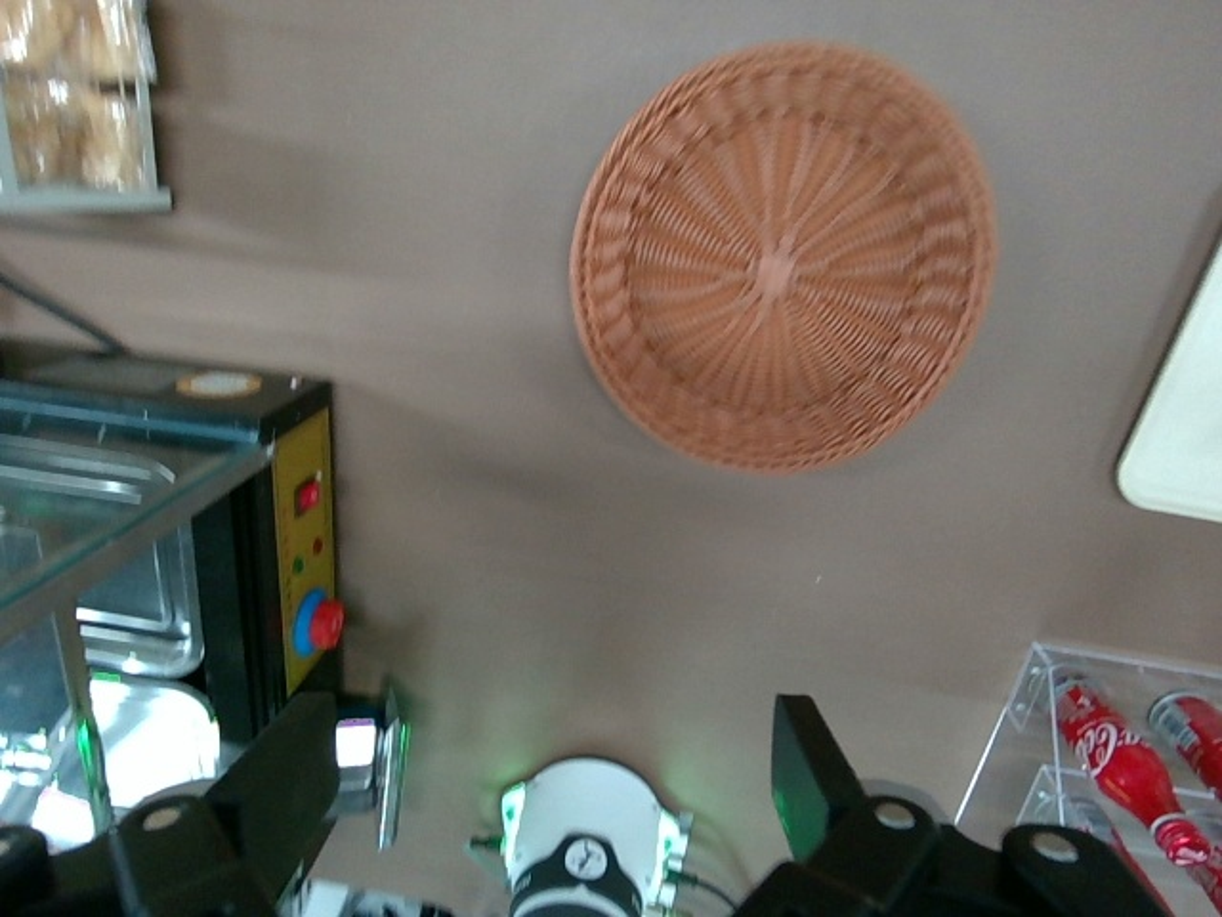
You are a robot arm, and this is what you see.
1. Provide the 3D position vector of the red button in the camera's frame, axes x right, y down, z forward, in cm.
(-24.8, 13.6, 63.8)
